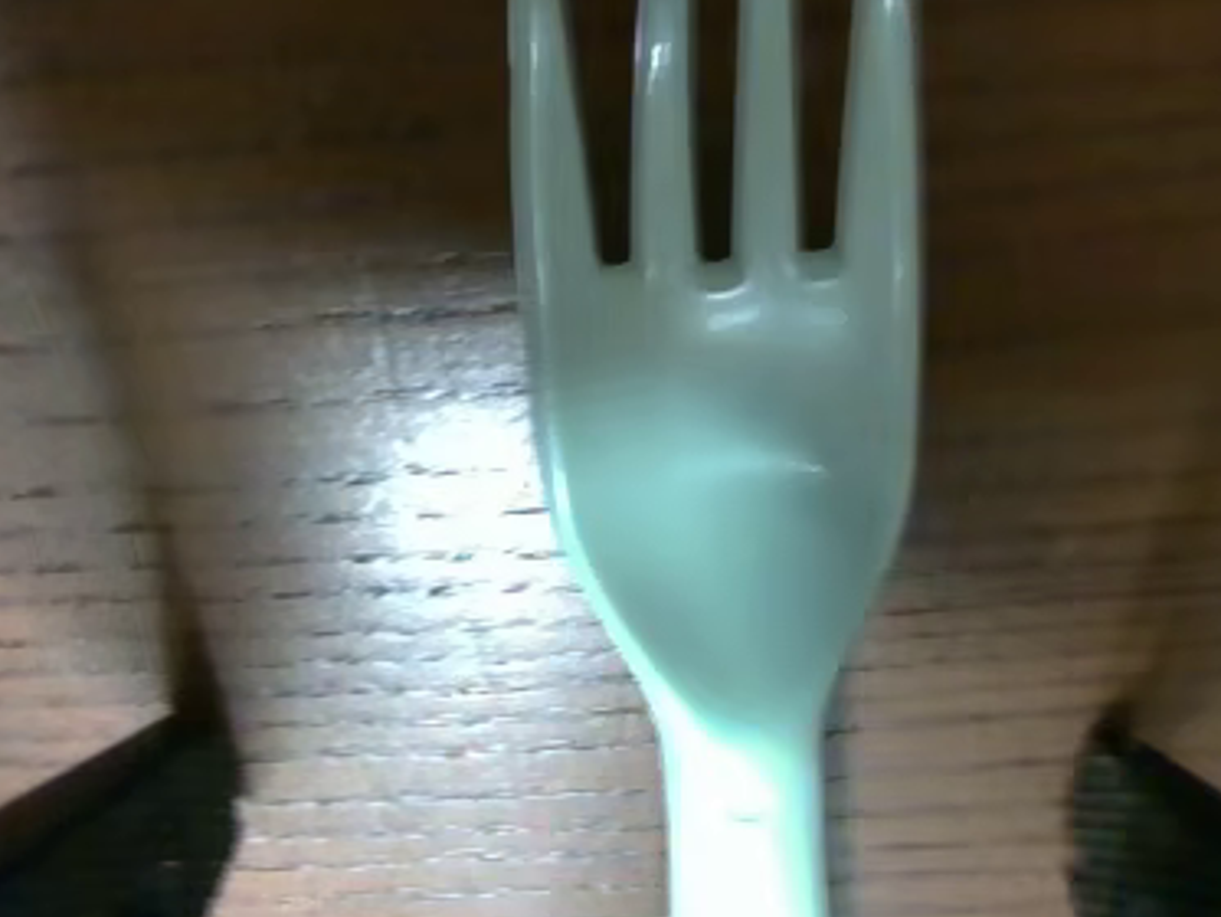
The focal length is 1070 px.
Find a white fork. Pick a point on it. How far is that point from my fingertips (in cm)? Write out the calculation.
Where the fingertips would meet: pixel (642, 808), depth: about 9.5 cm
White fork: pixel (725, 371), depth: about 7.1 cm
Forward = object depth - fingertip depth = 7.1 - 9.5 = -2.4 cm
Right of the fingertips: about 0.6 cm
Down from the fingertips: about -3.8 cm
Distance = sqrt(forward^2 + right^2 + down^2) = sqrt((-2.4)^2 + 0.6^2 + (-3.8)^2) = 4.5 cm
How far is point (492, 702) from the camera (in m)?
0.09
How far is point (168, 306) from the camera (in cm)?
7.3
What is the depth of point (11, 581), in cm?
8.6
